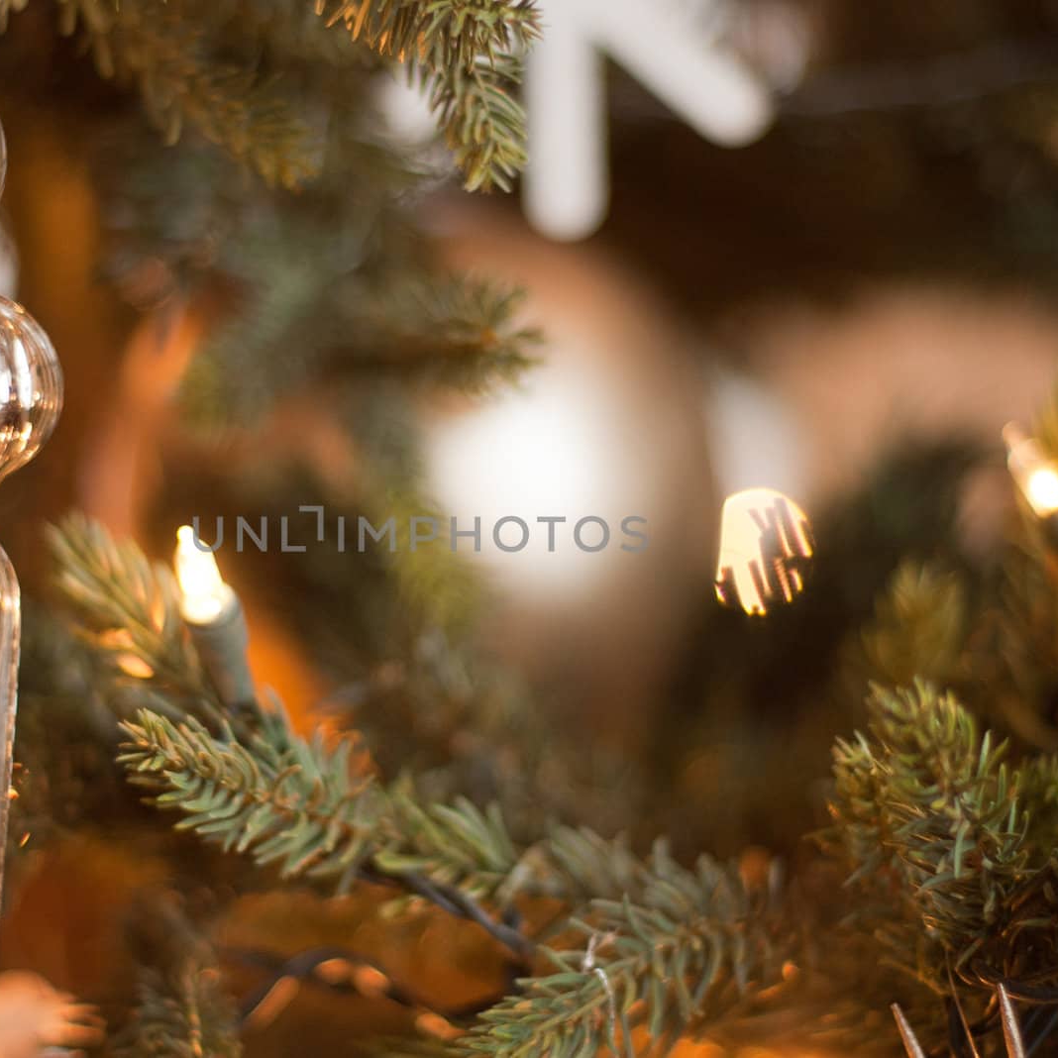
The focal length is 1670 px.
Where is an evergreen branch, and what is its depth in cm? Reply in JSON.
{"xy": [261, 793], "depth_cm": 40.1}
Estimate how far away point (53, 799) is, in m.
0.436
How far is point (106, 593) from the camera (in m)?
0.428
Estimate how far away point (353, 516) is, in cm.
60.0
